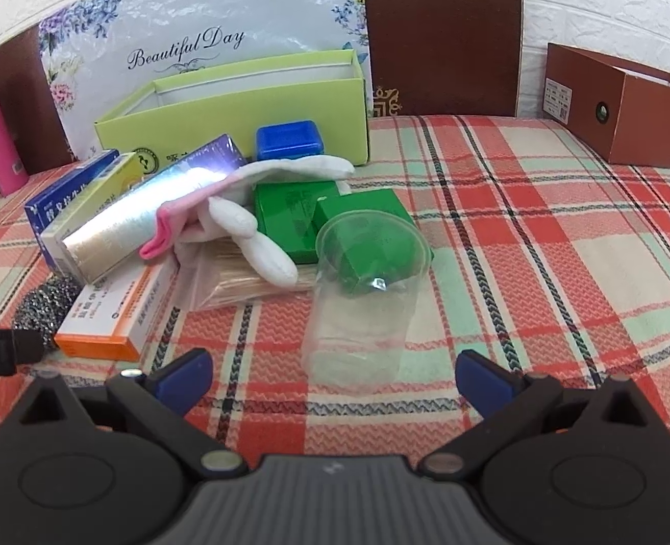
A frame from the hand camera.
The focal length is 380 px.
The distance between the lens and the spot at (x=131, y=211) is 226 mm.
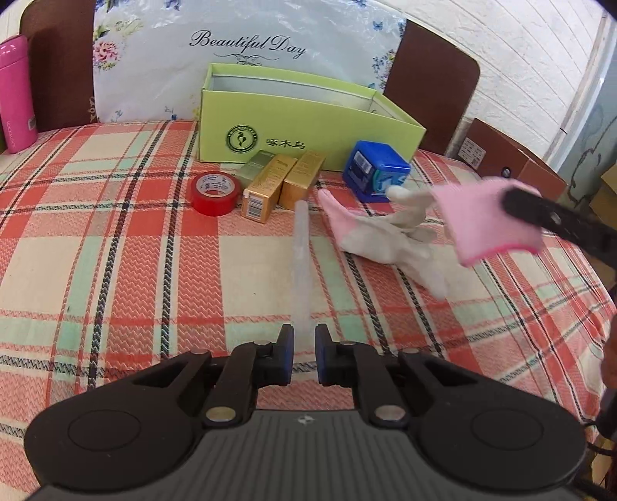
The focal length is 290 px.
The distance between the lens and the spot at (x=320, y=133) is 300 mm.
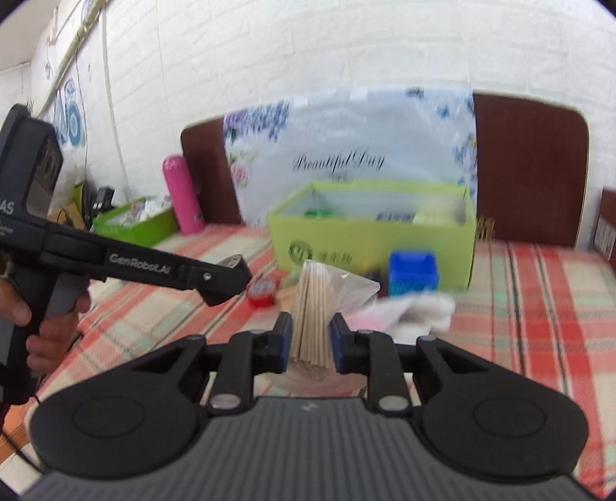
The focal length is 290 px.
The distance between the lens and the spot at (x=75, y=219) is 838 mm.
